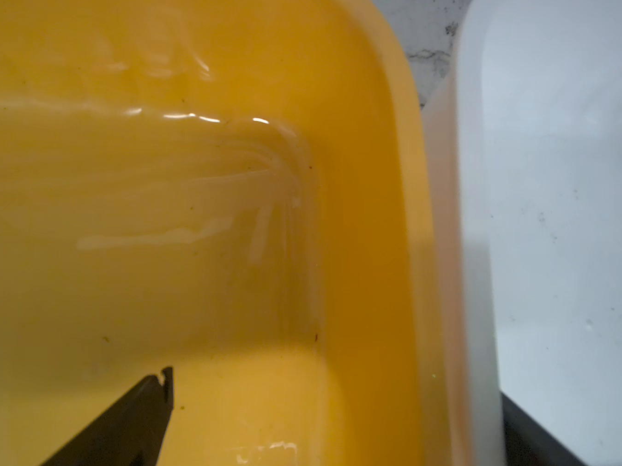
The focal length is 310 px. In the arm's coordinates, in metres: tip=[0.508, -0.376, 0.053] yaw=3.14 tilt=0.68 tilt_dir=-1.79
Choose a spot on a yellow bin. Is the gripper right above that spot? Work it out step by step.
Yellow bin: pixel (143, 182)
Where the gripper would land: (293, 358)
Offset right in the picture ≈ -0.066 m
Offset up in the picture ≈ 0.070 m
Picture right, in the arm's axes = (cos(yaw), sin(yaw)) = (cos(3.14), sin(3.14)) = (-1.000, 0.002)
Picture up, in the arm's axes = (-sin(yaw), cos(yaw)) = (-0.002, -1.000)
Move = offset right * picture right + offset up * picture up = -0.066 * (-1.000, 0.002) + 0.070 * (-0.002, -1.000) = (0.066, -0.070) m
Goal = tip + move = (0.508, -0.376) + (0.066, -0.070) = (0.574, -0.446) m
Distance to move = sqrt(0.066^2 + (-0.070)^2) = 0.096 m
Lined up (within 0.02 m)? 0.096 >= 0.02, so no
